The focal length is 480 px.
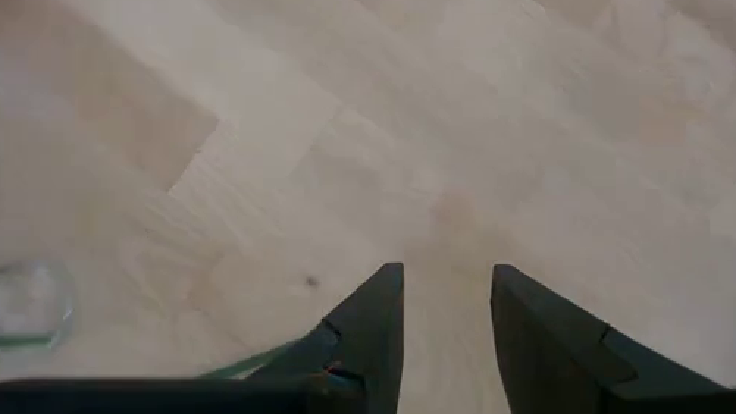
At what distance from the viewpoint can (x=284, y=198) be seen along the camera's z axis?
243 mm

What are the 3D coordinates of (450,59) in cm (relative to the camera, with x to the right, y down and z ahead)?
(4.1, -7.4, 23.2)

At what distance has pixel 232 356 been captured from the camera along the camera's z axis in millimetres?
239

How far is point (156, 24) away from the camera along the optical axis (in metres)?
0.273

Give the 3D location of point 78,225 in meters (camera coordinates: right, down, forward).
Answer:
(-0.156, 0.010, 0.268)

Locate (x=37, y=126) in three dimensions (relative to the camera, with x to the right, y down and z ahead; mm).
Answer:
(-187, -46, 283)

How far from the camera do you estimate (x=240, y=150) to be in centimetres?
25.2

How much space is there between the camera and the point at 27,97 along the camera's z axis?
287 mm

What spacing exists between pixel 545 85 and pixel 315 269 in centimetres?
14.2

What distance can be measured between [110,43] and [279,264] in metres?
0.164

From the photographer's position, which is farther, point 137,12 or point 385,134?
point 137,12

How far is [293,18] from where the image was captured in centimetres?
25.4

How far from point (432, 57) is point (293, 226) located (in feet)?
0.359

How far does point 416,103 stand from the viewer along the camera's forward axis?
233 mm

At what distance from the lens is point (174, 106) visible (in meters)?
0.264

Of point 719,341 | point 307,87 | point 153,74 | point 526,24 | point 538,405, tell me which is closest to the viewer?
point 538,405

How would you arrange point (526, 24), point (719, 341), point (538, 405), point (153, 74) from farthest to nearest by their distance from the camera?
point (153, 74) → point (526, 24) → point (719, 341) → point (538, 405)

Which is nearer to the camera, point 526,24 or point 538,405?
point 538,405

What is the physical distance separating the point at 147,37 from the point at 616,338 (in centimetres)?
28.5

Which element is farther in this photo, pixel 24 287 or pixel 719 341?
pixel 24 287

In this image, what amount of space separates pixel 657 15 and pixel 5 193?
1.176 feet

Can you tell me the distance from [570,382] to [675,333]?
0.170 m

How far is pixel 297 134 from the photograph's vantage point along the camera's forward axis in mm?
246
